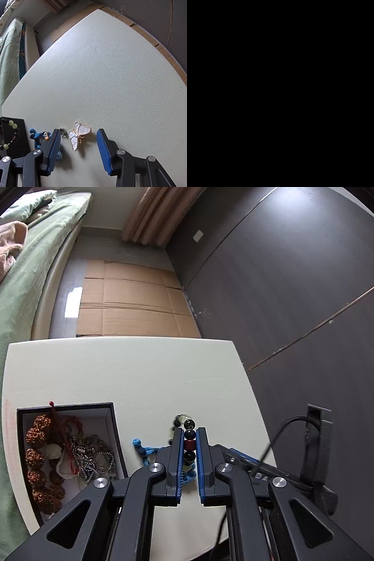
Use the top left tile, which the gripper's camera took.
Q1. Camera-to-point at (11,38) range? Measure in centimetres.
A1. 56.2 centimeters

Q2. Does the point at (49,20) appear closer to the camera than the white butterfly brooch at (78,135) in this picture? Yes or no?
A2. no

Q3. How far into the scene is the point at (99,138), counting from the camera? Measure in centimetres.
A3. 10.2 centimeters

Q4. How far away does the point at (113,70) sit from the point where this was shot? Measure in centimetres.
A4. 13.8 centimeters

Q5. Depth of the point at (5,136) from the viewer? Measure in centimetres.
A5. 13.6 centimeters

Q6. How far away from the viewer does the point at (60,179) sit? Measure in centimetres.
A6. 12.6 centimeters

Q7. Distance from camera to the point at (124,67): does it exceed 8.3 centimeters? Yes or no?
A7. yes

